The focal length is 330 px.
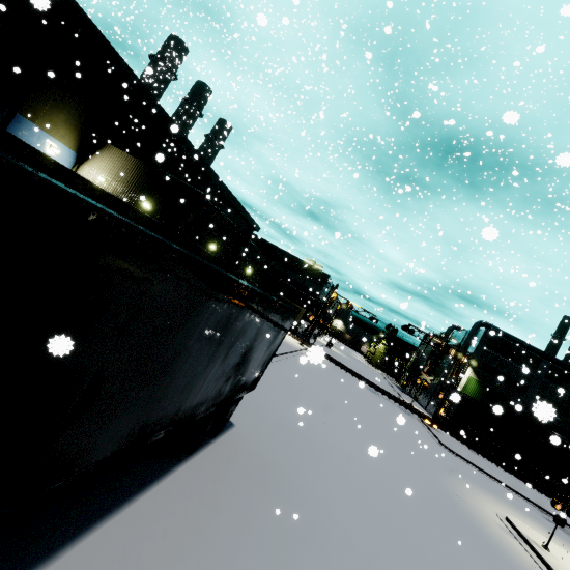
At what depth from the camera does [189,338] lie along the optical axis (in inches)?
171

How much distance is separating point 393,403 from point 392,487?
97.3 feet

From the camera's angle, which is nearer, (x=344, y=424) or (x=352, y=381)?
(x=344, y=424)

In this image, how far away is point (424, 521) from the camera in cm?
1153

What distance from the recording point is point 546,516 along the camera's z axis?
26280mm

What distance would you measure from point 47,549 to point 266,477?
5250 mm

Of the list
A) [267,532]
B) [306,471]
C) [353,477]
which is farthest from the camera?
[353,477]

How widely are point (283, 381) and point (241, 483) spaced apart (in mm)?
11532

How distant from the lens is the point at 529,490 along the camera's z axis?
34.8m

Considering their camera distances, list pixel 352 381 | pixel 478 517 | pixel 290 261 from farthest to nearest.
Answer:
pixel 290 261
pixel 352 381
pixel 478 517

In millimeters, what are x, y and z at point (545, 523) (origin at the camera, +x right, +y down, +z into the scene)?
(17851, 16364, 23290)

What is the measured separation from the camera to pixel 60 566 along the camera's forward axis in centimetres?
403

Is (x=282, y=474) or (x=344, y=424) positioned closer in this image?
(x=282, y=474)

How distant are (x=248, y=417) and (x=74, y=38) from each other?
63.7 ft

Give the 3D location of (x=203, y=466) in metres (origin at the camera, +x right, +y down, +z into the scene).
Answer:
(-1.78, 3.98, 7.41)

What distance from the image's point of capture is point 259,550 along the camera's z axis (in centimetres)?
604

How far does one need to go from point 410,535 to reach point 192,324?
401 inches

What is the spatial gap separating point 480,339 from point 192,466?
50.6 metres

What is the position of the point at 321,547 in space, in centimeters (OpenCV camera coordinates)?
(76, 547, 711)

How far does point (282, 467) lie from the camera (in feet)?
30.9

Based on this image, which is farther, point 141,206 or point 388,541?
point 141,206

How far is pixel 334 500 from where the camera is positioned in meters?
9.37

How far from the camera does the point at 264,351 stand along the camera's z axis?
350 inches
